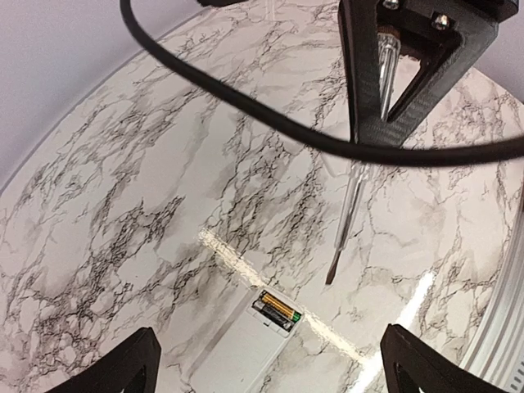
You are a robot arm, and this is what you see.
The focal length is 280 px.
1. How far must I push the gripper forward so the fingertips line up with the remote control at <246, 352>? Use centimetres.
about 9.4 centimetres
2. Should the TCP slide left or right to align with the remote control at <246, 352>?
left
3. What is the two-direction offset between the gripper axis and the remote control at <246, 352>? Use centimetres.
left by 2.1 centimetres, then down by 13.9 centimetres
